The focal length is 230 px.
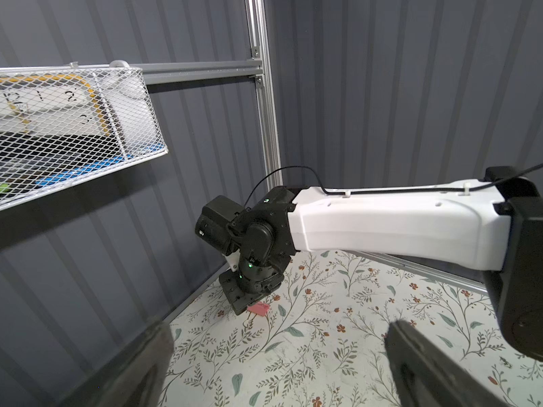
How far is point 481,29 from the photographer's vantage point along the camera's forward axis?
0.380m

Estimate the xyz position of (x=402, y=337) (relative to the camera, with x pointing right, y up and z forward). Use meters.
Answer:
(0.048, -0.046, 0.083)

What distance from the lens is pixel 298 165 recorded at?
71.5cm

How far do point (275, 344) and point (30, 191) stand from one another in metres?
0.414

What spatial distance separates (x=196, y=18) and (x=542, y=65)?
0.621 metres

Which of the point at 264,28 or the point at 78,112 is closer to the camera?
the point at 78,112

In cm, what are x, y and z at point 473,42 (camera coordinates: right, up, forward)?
(35.4, 26.5, 39.1)

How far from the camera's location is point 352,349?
40.6 centimetres

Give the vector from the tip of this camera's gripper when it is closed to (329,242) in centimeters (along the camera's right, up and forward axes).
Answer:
(6.1, 1.0, 15.1)

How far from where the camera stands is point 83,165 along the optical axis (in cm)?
27.0

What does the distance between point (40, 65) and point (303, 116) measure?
51.8 centimetres

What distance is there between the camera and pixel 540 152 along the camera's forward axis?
0.396 meters

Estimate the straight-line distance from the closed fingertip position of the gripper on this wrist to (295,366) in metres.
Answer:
0.373

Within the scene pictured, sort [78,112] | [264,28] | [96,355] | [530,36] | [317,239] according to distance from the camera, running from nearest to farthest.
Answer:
[317,239]
[78,112]
[530,36]
[96,355]
[264,28]

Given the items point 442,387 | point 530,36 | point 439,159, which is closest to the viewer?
point 442,387

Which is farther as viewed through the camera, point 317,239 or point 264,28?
point 264,28

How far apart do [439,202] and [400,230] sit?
1.51 inches

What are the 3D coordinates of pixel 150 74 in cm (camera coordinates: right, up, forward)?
(-21.3, 21.3, 40.8)

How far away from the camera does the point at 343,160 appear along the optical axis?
2.035ft

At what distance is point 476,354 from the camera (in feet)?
1.225

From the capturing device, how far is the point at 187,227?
54.7 centimetres

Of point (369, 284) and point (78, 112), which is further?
point (369, 284)

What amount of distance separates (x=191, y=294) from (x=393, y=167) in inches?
23.26

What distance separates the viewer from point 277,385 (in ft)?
1.235

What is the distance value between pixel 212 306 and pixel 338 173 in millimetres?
458

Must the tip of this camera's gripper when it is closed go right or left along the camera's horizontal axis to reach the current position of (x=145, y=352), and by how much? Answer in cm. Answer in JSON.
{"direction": "left", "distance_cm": 4.5}

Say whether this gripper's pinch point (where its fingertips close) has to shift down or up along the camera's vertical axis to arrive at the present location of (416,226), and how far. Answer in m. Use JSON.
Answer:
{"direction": "up", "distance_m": 0.031}
